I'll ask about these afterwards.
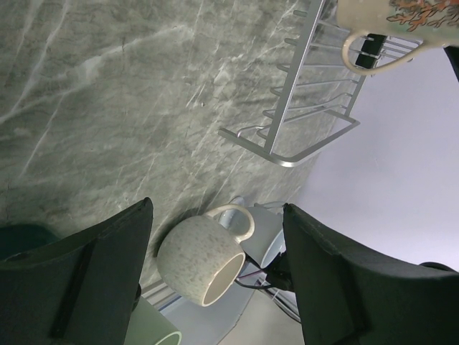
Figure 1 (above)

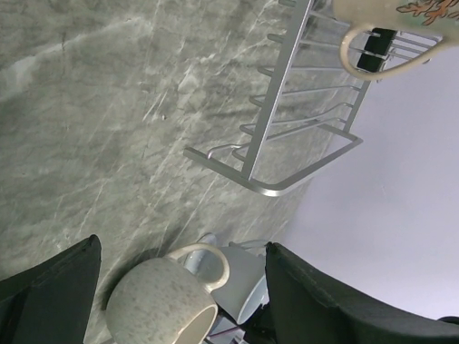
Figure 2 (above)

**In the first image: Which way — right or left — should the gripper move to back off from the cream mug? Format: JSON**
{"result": "left"}

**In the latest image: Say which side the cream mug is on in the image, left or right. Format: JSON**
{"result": "right"}

